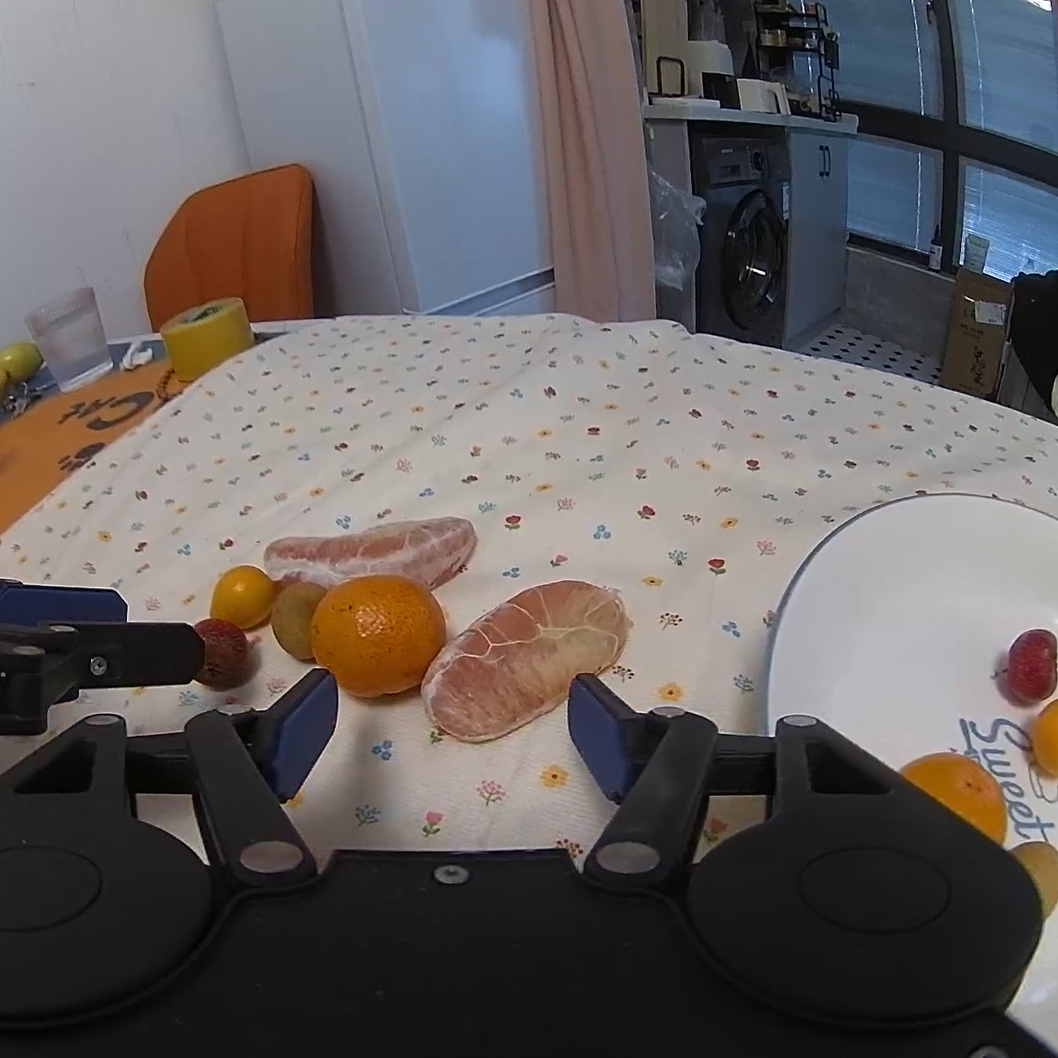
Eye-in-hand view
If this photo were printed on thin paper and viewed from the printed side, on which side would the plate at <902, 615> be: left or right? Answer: Right
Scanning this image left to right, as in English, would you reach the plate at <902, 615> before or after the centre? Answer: After
